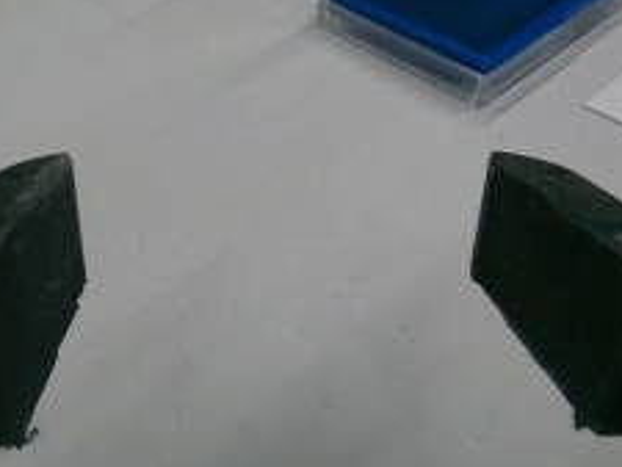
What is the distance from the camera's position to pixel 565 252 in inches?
3.49

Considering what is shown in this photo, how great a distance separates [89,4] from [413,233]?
0.699 feet

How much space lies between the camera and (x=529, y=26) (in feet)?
0.761

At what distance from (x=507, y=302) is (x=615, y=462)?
0.223ft

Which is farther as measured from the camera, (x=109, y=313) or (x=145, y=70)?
(x=145, y=70)

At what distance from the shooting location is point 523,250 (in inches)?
3.86

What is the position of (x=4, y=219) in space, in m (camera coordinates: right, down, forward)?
(-0.043, -0.002, 0.079)

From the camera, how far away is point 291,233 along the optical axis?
0.625 feet

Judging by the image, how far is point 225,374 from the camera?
16.0 centimetres

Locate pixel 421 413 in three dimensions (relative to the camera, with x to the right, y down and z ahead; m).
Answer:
(0.027, 0.045, 0.152)

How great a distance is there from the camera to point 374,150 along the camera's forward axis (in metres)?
0.214

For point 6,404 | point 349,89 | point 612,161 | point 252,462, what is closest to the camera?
point 6,404

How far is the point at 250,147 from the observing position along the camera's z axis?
0.715ft

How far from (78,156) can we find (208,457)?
0.128m

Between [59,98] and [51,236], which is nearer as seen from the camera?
[51,236]

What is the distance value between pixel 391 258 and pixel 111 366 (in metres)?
0.087

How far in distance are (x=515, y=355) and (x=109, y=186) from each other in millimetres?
142

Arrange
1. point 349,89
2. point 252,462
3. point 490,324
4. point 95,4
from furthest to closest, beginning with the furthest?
1. point 95,4
2. point 349,89
3. point 490,324
4. point 252,462

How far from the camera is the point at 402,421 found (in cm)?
15.1

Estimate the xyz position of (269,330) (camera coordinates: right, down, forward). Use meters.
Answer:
(-0.012, 0.027, 0.168)

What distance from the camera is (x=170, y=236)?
0.192 meters

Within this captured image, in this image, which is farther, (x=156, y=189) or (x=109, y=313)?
(x=156, y=189)

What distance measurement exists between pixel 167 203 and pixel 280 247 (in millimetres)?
44
